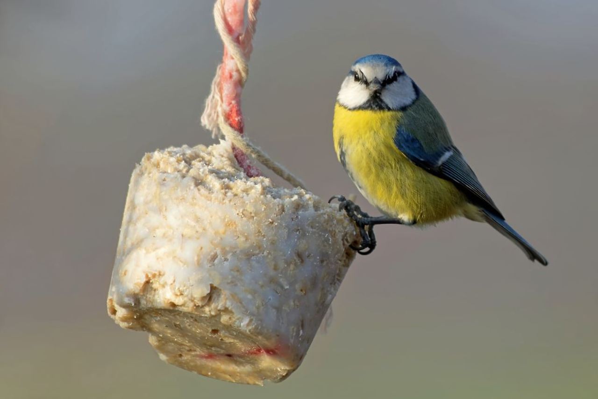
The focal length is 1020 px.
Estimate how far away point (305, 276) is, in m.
0.28
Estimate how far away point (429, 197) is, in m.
0.35
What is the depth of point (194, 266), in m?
0.27
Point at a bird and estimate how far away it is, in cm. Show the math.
Pixel: (404, 156)
Edges: (343, 81), (542, 264)
Size in pixels = √((542 − 343)² + (264 − 81)²) = 270 px
Physical size ≈ 9.2 cm
Depth = focal length × physical size / size in pixels = 1020 × 9.2 / 270 = 34.8 cm
